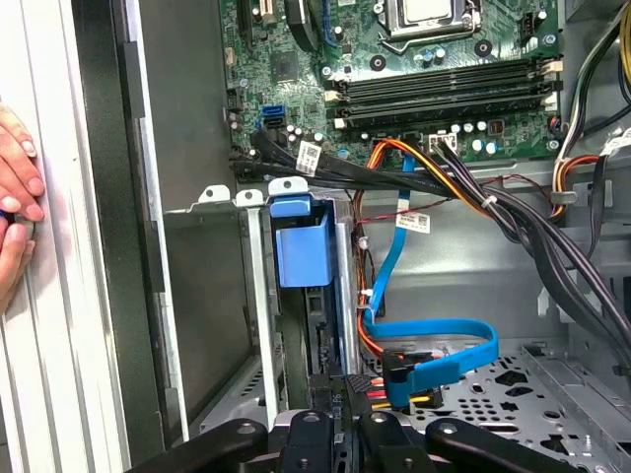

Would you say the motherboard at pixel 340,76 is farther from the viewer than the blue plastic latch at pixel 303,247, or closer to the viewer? Farther.
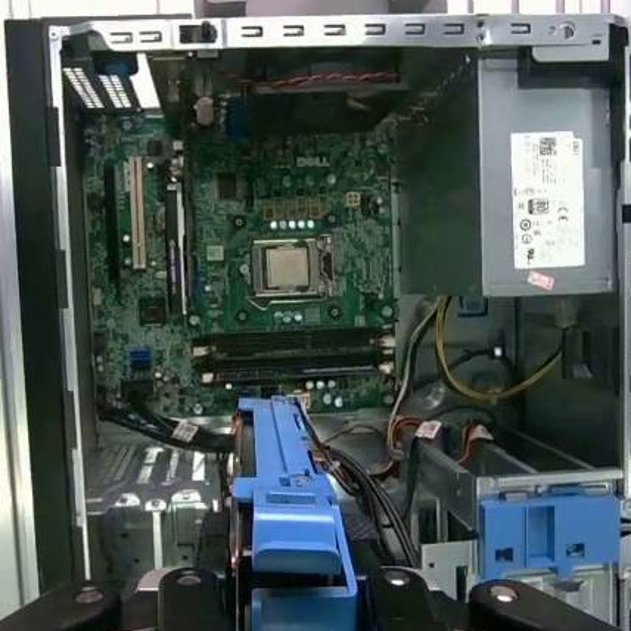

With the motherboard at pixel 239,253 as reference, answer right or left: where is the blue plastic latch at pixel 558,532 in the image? Right.
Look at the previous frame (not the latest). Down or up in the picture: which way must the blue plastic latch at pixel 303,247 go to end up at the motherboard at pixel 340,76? Up.
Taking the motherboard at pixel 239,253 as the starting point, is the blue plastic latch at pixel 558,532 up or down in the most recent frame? Down.
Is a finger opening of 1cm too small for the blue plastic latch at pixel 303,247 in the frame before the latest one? Yes.
